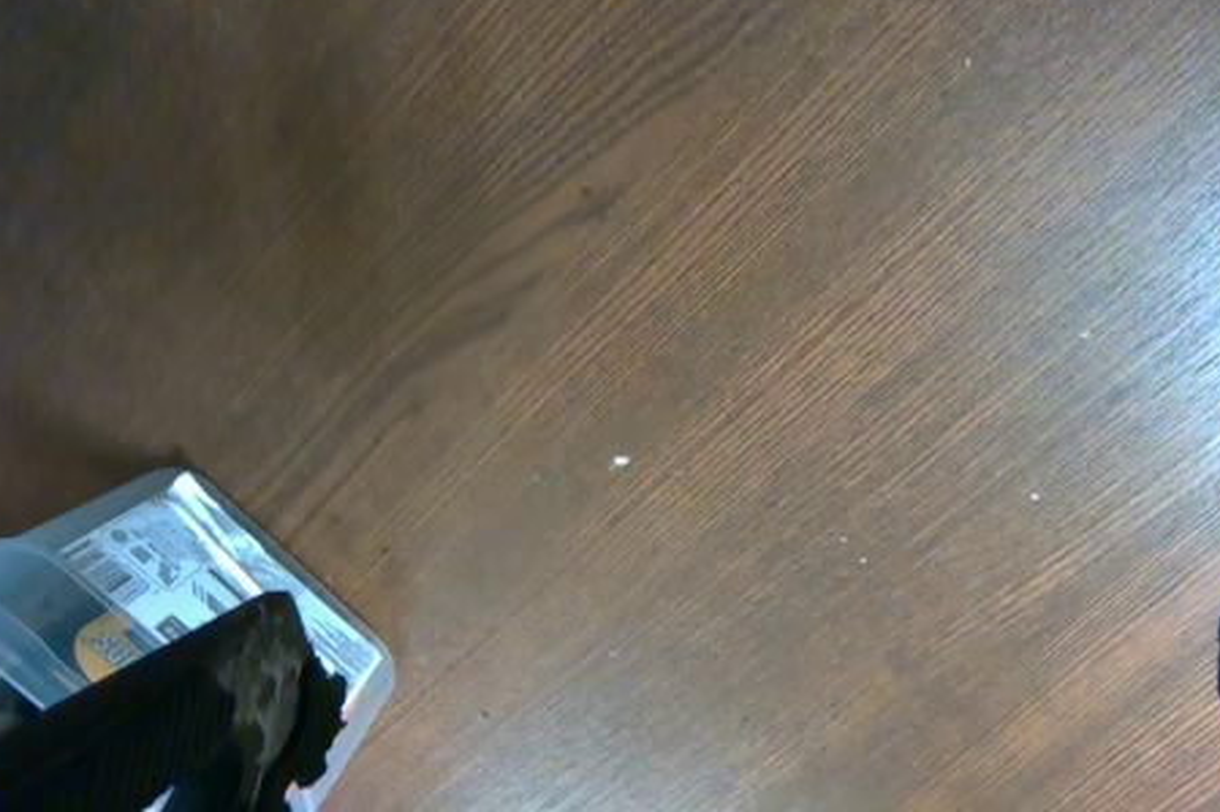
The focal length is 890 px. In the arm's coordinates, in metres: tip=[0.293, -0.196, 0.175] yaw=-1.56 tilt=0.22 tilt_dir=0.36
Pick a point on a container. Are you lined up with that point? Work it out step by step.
Container: at (6, 625)
Going straight down, the gripper lands at: (780, 304)
Offset right in the image ≈ -0.186 m
Offset up in the image ≈ -0.067 m
Image right, in the arm's axes = (cos(yaw), sin(yaw)) = (cos(-1.56), sin(-1.56)) = (0.011, -1.000)
Image up, in the arm's axes = (-sin(yaw), cos(yaw)) = (1.000, 0.011)
Move = offset right × image right + offset up × image up = -0.186 × (0.011, -1.000) + (-0.067) × (1.000, 0.011) = (-0.069, 0.185) m
Goal = tip + move = (0.293, -0.196) + (-0.069, 0.185) = (0.224, -0.011) m
Length of the move = √((-0.069)² + 0.185²) = 0.197 m
Lined up (within 0.02 m)? 0.197 ≥ 0.02, so no
